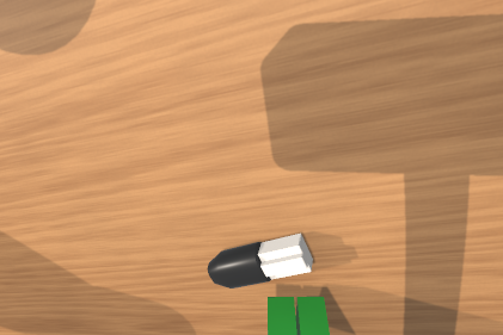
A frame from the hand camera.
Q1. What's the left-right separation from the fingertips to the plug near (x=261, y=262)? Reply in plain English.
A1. It's 1.3 cm to the left.

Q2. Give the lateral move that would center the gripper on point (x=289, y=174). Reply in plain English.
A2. My estimate is 0.4 cm to the left.

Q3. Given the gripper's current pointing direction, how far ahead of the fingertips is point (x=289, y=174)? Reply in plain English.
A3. It's 1.5 cm.

